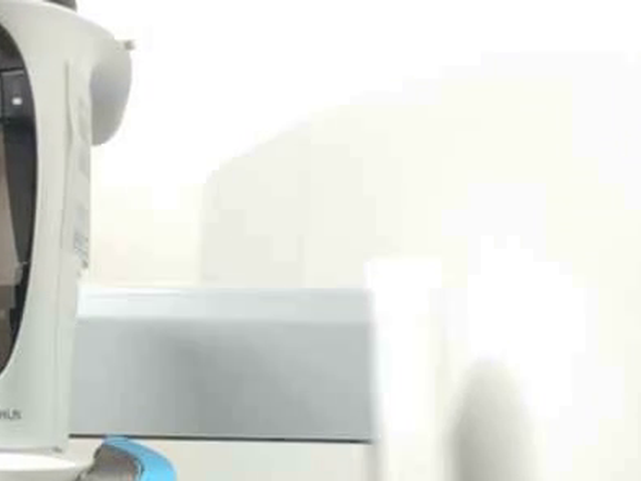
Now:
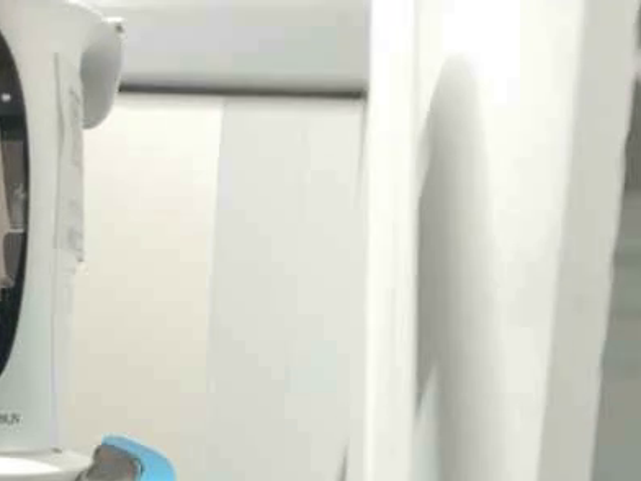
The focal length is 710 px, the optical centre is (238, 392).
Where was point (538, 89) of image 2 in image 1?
[619, 463]
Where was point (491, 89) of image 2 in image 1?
[544, 428]
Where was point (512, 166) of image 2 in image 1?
out of view
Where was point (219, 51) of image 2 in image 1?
[170, 395]
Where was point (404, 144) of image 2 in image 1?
out of view
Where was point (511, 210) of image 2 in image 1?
out of view
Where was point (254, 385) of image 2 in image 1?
out of view
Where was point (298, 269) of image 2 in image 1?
out of view
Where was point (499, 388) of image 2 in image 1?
out of view
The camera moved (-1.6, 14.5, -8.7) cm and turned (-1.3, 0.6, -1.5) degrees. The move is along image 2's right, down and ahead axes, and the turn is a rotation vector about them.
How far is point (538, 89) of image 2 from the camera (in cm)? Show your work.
Same point in image 1: (619, 463)
Lens distortion: small
Without the rotation = (619, 463) rotated by (1.3, -0.6, 1.5) degrees = (607, 456)
Disparity in y = 456 - 89 = 367 px
Pixels from centre = 456 - 392 = 64 px
Depth = (focal length * move down - pixels from centre * move ahead) / disparity = (710 * 14.5 - 64 * (-8.7)) / 367 = (10295 - (-556.8)) / 367 = 10851.8 / 367 = 29.6 cm
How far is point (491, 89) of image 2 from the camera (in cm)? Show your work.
Same point in image 1: (544, 428)
Lens distortion: small
Without the rotation = (544, 428) rotated by (1.3, -0.6, 1.5) degrees = (534, 420)
Disparity in y = 420 - 89 = 331 px
Pixels from centre = 420 - 392 = 28 px
Depth = (focal length * move down - pixels from centre * move ahead) / disparity = (710 * 14.5 - 28 * (-8.7)) / 331 = (10295 - (-243.6)) / 331 = 10538.6 / 331 = 31.8 cm
